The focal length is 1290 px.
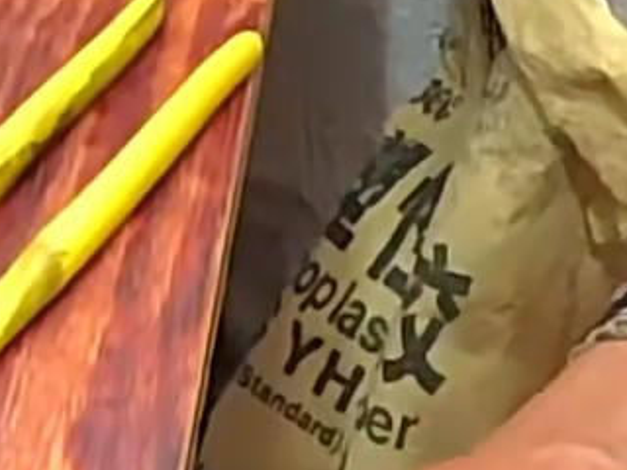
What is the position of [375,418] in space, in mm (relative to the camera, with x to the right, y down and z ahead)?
(35, 103, 722)

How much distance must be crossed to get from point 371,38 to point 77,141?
74.4cm

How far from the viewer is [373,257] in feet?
2.770

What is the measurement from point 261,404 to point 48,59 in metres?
0.499

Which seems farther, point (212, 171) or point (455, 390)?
point (455, 390)

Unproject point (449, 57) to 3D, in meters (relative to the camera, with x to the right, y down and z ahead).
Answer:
(0.096, -0.125, 0.907)

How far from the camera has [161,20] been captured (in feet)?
1.361

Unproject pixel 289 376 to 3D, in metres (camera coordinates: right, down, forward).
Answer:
(-0.016, 0.095, 0.863)

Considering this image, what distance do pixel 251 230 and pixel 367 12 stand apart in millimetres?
226

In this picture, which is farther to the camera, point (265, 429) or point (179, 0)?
point (265, 429)

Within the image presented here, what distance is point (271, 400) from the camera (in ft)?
2.864

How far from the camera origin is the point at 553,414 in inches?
11.39

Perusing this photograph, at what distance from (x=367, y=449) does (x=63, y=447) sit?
42.3cm

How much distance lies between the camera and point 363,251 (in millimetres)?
850

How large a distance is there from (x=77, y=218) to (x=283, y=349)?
0.521 meters

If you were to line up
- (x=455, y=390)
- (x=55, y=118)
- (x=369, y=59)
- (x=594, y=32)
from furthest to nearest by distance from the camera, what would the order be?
(x=369, y=59)
(x=455, y=390)
(x=594, y=32)
(x=55, y=118)

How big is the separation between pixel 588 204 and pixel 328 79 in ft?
1.584

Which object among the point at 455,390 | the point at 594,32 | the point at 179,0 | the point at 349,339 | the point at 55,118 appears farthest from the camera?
the point at 349,339

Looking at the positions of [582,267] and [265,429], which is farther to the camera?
[265,429]

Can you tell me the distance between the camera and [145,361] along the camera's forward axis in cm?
34.0

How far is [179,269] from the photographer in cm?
35.8

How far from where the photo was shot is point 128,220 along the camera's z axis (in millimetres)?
368

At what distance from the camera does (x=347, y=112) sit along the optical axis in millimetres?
1174
